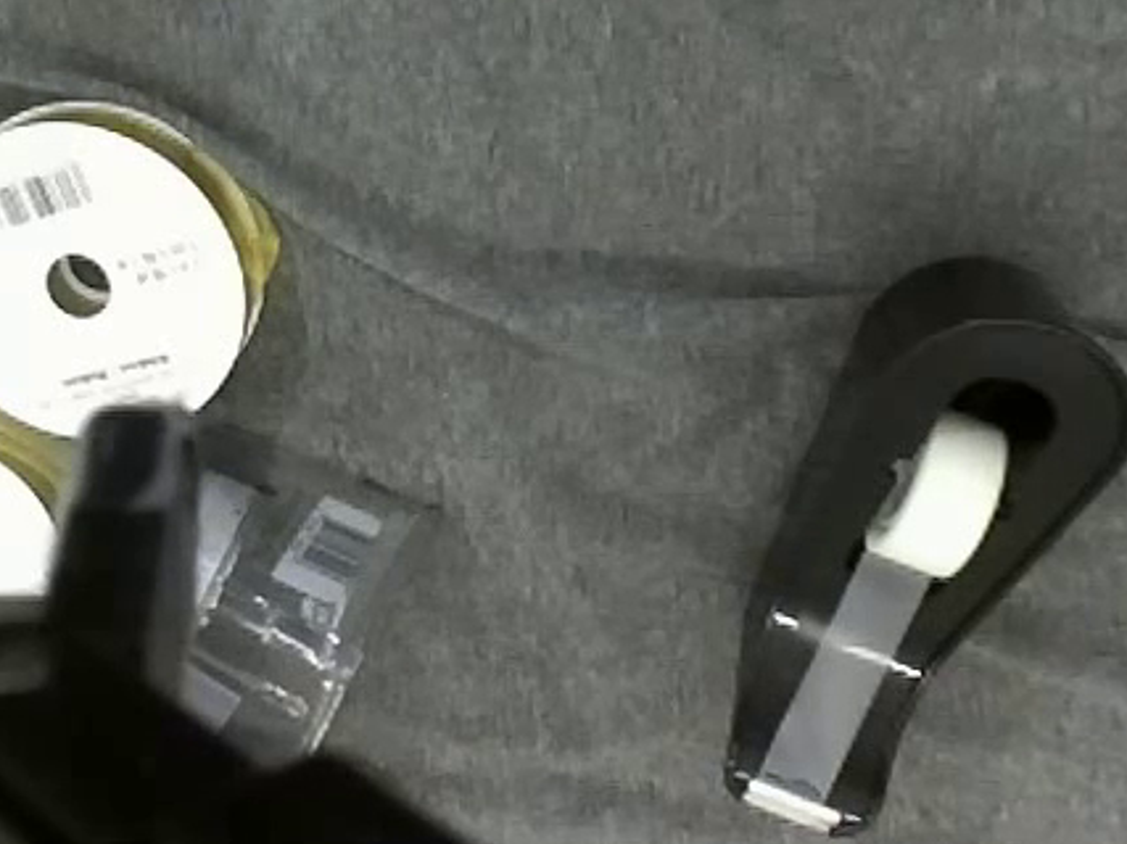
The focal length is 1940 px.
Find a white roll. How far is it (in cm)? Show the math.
Pixel: (935, 518)
Endpoints: (908, 566), (986, 425)
Size in pixels = sqrt((986 - 908)**2 + (566 - 425)**2) = 161 px
Physical size ~ 4.3 cm
Depth = focal length * physical size / size in pixels = 1940 * 4.3 / 161 = 51.8 cm
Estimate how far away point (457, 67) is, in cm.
54.0
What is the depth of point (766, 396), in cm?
56.2
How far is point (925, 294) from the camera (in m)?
0.516
